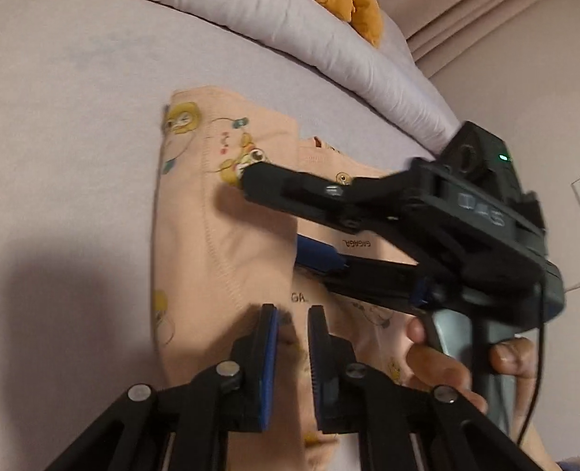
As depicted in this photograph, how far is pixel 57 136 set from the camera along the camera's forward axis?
0.140 meters

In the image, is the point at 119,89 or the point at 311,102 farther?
the point at 311,102

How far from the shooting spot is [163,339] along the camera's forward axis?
5.08 inches

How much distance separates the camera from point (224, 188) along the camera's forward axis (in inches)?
6.39

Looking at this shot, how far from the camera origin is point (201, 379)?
0.236 ft

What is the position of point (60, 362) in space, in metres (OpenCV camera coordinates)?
(-0.112, 0.060, 0.099)

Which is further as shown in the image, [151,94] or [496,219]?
[151,94]

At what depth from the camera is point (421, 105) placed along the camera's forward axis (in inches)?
20.76

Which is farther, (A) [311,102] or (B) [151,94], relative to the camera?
(A) [311,102]

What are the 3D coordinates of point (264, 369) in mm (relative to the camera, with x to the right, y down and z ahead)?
(-8, 39, 79)

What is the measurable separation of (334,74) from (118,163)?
0.386 m

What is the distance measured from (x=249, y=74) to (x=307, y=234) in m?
0.217

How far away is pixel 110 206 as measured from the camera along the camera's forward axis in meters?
0.151

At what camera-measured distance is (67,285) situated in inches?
4.65

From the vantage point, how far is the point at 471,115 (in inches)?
47.93

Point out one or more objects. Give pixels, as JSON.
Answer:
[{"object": "lilac bed sheet", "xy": [37, 122]}, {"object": "peach baby garment", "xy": [202, 240]}]

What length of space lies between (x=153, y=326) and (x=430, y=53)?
5.823 ft

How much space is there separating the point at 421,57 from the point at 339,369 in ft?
5.806
